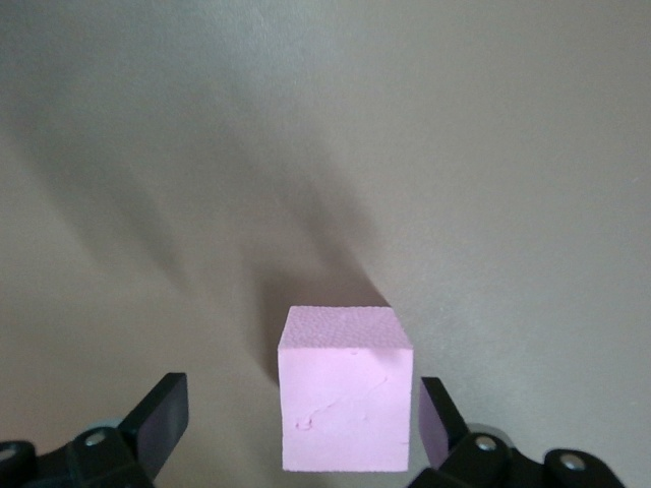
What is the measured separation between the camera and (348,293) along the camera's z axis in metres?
0.228

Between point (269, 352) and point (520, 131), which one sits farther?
point (269, 352)

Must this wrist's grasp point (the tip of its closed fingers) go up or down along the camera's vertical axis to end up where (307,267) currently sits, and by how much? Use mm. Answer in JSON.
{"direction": "up", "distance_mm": 51}

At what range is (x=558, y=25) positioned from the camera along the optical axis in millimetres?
202

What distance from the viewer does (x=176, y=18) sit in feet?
0.660

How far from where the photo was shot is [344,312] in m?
0.219

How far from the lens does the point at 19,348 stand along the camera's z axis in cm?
23.4

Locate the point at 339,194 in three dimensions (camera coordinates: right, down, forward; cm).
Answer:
(0.6, -3.0, 21.7)

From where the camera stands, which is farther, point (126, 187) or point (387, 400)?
point (126, 187)

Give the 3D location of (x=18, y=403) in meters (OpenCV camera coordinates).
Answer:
(-0.190, 0.095, 0.240)

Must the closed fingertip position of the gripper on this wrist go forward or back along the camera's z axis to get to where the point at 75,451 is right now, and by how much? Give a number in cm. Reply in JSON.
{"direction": "back", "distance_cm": 6.5}

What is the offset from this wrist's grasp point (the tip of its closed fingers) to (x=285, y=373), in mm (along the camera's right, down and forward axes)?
(-9, -7, 10)

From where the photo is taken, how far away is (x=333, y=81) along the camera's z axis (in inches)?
8.14

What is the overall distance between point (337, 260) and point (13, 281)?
7.38 inches

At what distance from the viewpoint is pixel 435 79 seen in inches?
8.13

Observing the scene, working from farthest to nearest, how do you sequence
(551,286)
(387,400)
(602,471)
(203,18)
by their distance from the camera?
1. (551,286)
2. (203,18)
3. (387,400)
4. (602,471)

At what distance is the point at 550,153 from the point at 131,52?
23.0 cm

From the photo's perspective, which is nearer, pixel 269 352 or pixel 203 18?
pixel 203 18

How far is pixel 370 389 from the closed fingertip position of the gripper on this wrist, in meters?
0.032

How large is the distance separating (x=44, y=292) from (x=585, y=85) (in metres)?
0.322

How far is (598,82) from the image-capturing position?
8.14 inches

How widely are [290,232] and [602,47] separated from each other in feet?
0.626

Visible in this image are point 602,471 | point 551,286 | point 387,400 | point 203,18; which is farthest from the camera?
point 551,286

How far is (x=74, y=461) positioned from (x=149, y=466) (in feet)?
0.094

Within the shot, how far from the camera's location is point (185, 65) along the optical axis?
0.205m

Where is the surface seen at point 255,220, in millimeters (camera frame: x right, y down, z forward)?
(-41, -16, 220)

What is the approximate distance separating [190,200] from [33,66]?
0.346 feet
